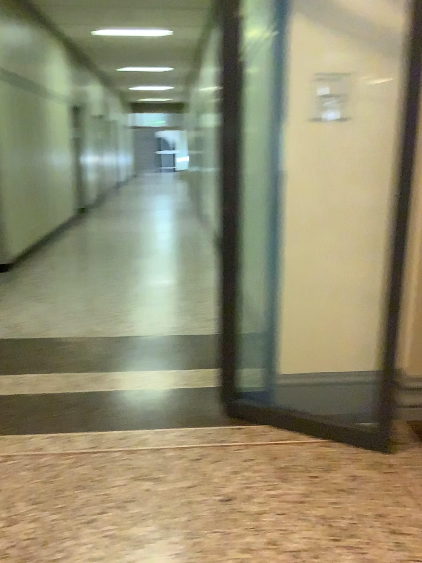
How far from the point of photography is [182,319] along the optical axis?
186 inches

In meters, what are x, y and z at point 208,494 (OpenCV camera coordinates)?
(-0.01, 0.92, 2.38)

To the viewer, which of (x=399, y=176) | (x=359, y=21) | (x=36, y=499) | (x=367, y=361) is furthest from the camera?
(x=367, y=361)

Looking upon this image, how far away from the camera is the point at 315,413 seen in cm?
312

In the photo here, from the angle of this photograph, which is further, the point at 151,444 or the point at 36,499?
the point at 151,444

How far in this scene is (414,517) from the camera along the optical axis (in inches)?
87.6

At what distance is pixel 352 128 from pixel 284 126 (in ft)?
1.16

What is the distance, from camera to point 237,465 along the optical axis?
2601 mm

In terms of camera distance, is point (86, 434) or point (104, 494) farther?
point (86, 434)

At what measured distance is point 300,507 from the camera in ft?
7.52

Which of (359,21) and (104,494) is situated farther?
(359,21)

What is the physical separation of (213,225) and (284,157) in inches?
19.7

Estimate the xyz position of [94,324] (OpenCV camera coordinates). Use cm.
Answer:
(-98, 36, 465)

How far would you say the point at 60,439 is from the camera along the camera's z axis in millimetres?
2833

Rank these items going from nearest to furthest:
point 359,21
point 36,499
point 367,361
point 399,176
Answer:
point 36,499 → point 399,176 → point 359,21 → point 367,361

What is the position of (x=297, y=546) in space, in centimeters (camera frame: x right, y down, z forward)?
(33, 100, 207)

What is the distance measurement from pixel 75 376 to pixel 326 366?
5.28 ft

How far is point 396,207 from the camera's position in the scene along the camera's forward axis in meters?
2.79

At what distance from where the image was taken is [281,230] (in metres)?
2.94

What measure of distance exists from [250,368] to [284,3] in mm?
1876

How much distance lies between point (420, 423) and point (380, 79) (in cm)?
183

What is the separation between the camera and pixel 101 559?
201cm

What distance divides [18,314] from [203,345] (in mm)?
1853
